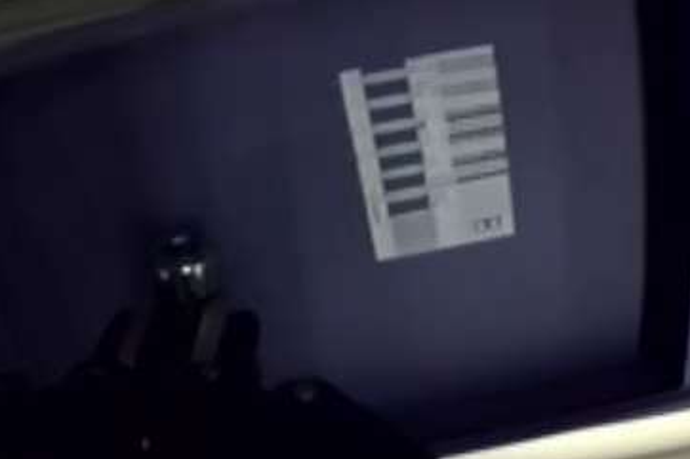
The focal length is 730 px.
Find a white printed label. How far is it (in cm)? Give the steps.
Pixel: (424, 107)
Opposite edges: (357, 167), (503, 139)
Span in the image = sqrt((503 - 357)^2 + (167 - 139)^2) = 149 px
True span ≈ 3.6 cm
Depth = focal length * true span / span in the image = 730 * 3.6 / 149 = 17.6 cm
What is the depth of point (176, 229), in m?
0.18
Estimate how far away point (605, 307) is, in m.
0.19
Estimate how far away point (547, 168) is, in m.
0.17
